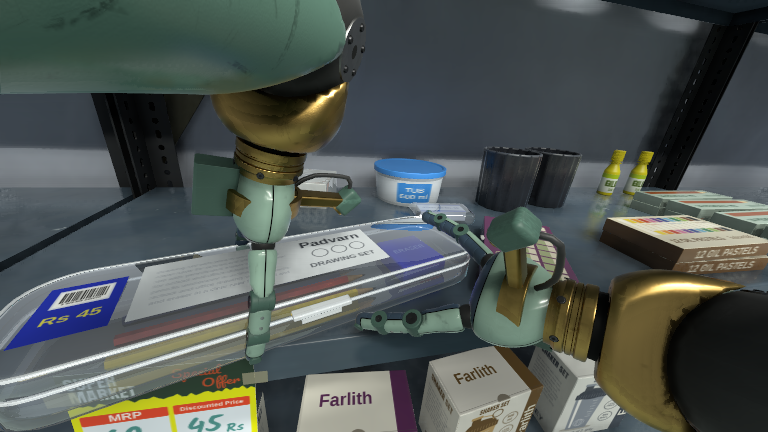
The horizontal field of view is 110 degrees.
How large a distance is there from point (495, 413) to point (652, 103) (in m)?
0.815

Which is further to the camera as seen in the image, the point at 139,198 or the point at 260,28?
the point at 139,198

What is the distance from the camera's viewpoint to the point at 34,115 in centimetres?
42.7

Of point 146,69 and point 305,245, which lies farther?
point 305,245

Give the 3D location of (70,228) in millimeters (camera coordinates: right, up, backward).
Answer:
(-368, -15, -319)

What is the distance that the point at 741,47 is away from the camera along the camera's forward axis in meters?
0.581

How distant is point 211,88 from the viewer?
7.8cm

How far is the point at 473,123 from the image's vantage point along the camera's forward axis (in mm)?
595

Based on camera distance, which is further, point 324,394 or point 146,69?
point 324,394

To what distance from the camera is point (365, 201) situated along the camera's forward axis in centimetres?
47.0

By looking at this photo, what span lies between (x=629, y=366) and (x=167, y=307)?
0.235 m

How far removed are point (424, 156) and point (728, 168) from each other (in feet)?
3.279

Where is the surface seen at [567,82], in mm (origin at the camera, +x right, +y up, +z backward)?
(411, 299, -609)

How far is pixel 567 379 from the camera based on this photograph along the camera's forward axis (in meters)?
0.482

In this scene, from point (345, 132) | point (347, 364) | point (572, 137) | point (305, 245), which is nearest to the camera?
point (347, 364)

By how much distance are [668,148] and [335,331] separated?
0.949m

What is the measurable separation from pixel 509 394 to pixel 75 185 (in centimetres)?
80.8

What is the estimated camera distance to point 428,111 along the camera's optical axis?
22.18 inches

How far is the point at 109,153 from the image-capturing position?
1.426 feet

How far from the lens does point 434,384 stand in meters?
0.459

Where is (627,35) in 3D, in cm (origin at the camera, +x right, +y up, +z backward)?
(53.6, 39.7, -59.8)

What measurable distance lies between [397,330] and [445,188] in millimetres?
450

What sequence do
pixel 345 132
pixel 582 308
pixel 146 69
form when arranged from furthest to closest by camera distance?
pixel 345 132
pixel 582 308
pixel 146 69
